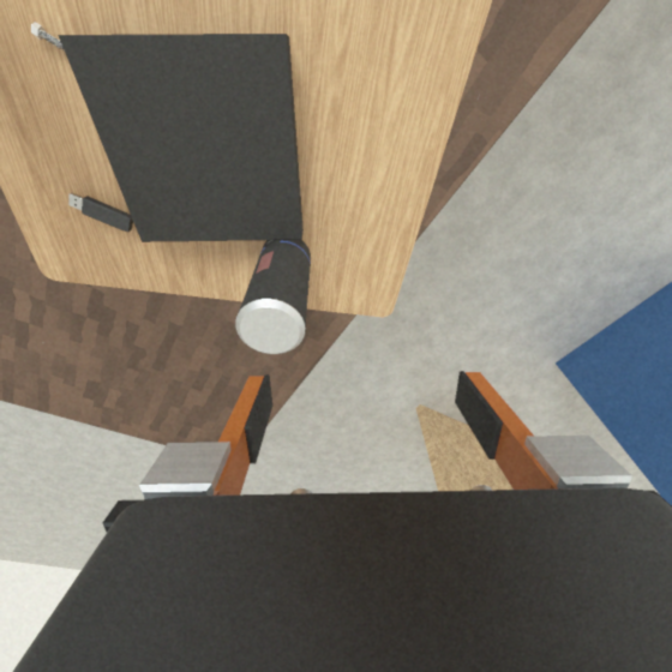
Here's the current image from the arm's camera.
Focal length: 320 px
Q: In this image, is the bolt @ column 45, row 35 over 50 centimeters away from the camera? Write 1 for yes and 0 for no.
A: 0
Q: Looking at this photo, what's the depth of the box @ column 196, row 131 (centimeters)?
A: 25.3 centimeters
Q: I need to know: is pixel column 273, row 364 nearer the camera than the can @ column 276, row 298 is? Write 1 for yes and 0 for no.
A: 0
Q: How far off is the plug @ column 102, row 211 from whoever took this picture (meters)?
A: 0.306 meters
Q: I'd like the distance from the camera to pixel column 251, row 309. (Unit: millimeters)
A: 232 millimeters
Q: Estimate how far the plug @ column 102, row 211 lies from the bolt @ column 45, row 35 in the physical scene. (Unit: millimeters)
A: 124 millimeters
